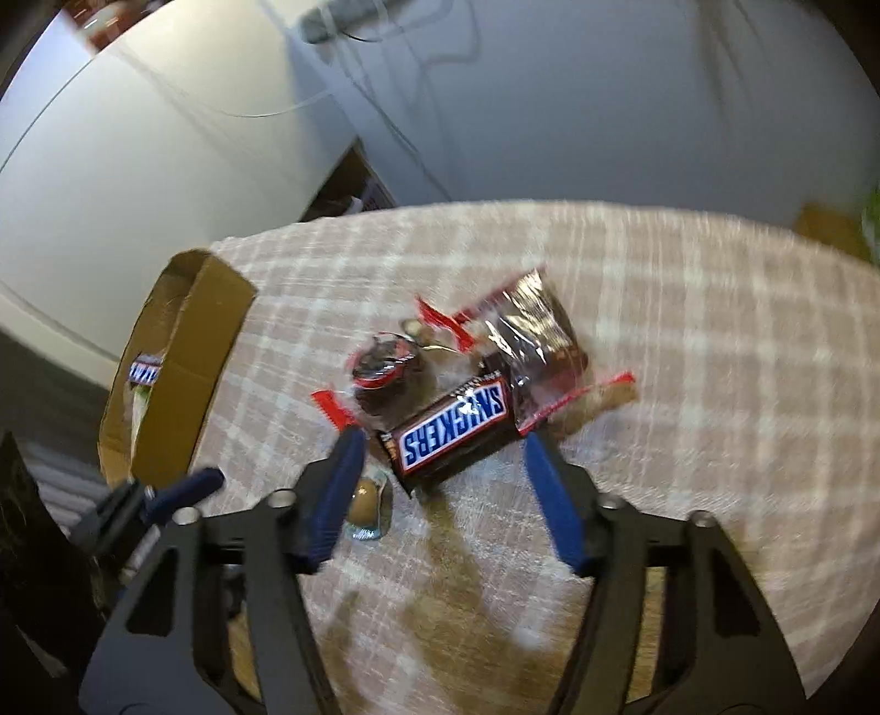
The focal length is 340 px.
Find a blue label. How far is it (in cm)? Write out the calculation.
Position in the image: (481, 406)
Opposite edges: (400, 453), (504, 393)
Apparent span = sqrt((504 - 400)**2 + (453 - 393)**2) = 120 px
True span ~ 5.4 cm
Distance from the camera = focal length * true span / apparent span = 340 * 5.4 / 120 = 15.3 cm
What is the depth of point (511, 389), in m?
0.144
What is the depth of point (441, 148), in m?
0.629
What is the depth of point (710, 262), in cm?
14.3
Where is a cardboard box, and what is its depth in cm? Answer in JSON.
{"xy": [197, 306], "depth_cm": 23.3}
